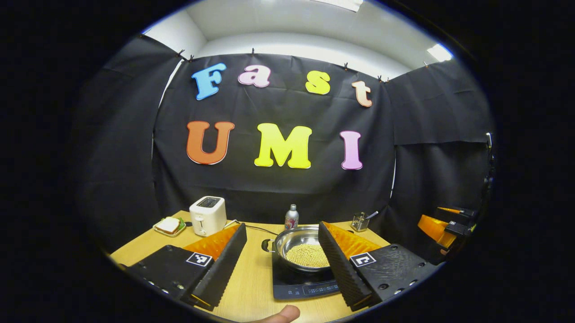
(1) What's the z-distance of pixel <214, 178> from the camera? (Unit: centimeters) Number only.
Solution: 77.1
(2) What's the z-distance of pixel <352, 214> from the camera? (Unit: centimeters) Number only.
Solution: 86.2
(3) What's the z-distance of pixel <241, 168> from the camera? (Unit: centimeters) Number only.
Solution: 80.8
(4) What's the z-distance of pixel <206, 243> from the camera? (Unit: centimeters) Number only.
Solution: 8.5
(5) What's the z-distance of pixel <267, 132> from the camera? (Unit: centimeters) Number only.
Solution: 83.5
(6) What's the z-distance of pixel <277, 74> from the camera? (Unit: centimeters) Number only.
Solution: 83.5
